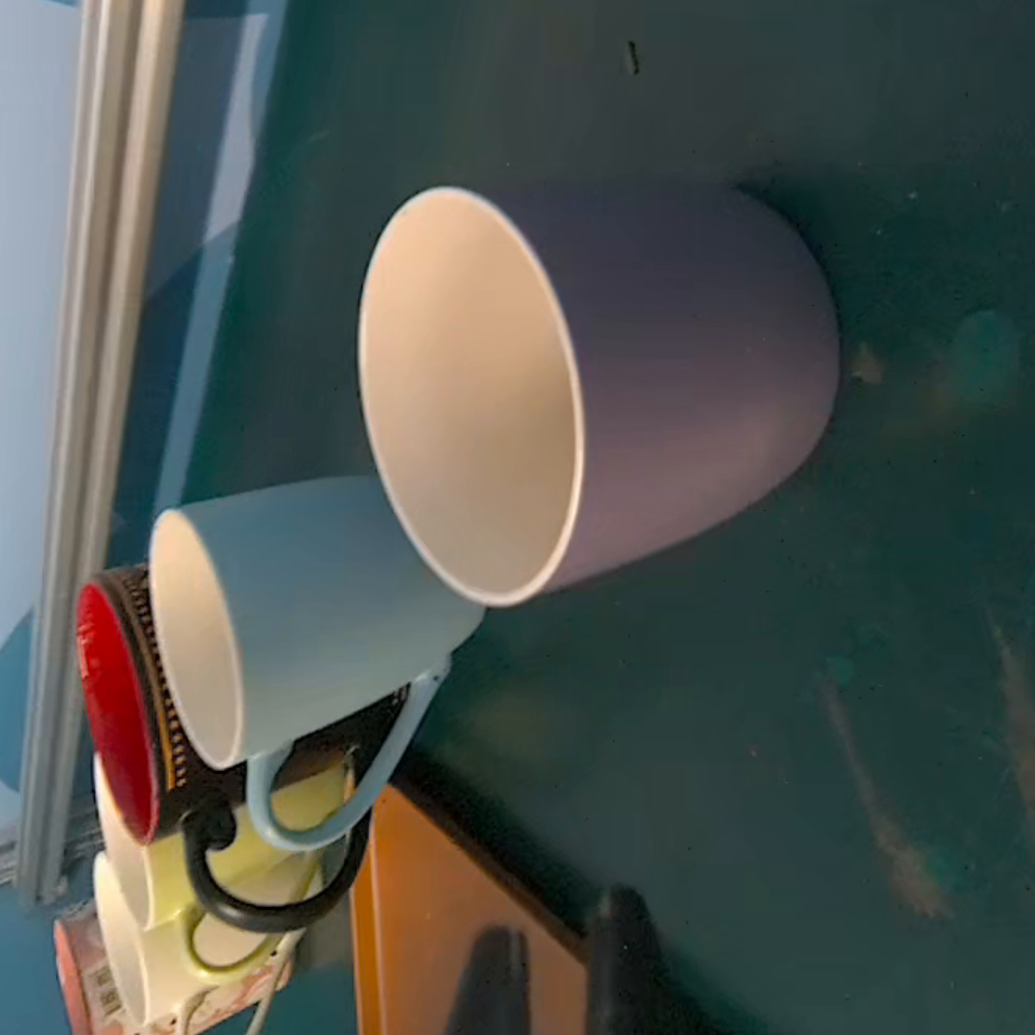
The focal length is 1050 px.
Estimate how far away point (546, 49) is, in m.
0.321
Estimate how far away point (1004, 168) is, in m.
0.211
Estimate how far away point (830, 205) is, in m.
0.246
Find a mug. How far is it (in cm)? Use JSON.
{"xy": [593, 329], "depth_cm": 20.2}
